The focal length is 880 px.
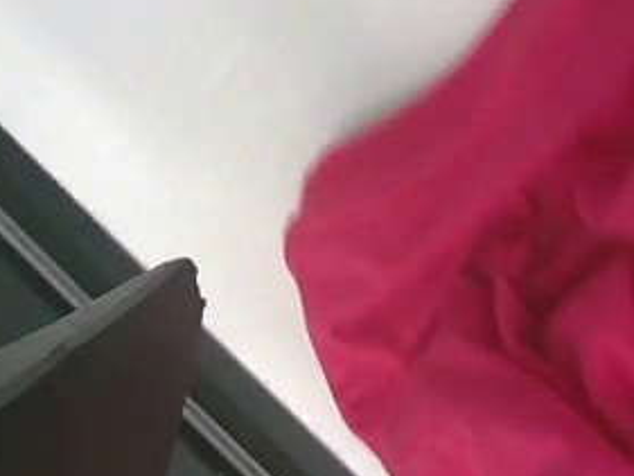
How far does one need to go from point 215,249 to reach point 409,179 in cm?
8.4

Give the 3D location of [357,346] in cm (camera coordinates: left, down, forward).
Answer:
(-1.4, 3.4, 28.4)

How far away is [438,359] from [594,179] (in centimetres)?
7.1

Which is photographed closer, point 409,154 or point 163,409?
point 163,409

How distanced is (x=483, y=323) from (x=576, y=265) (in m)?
0.032

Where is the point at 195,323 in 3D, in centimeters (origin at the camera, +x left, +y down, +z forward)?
(2.0, 1.4, 15.5)

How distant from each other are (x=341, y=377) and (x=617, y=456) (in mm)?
105

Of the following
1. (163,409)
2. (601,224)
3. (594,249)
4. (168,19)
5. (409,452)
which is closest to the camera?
(163,409)

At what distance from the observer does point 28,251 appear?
0.344 meters

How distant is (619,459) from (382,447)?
101 mm

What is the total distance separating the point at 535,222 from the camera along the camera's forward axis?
25.5 centimetres

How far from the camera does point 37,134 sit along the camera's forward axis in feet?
1.087

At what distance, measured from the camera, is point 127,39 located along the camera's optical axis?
0.310 metres

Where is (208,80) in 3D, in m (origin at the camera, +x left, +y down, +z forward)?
(0.036, -0.053, 0.303)

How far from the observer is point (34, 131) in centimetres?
33.1

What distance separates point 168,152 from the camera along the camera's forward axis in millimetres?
314

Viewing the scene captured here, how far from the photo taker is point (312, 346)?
0.310 metres

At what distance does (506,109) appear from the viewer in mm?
245

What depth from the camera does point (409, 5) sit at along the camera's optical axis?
273 millimetres

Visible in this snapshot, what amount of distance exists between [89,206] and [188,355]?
7.50 inches

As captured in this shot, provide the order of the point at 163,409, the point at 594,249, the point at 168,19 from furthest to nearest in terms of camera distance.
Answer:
the point at 168,19 > the point at 594,249 > the point at 163,409

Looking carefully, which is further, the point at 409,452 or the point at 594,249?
the point at 409,452

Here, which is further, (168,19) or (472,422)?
(168,19)
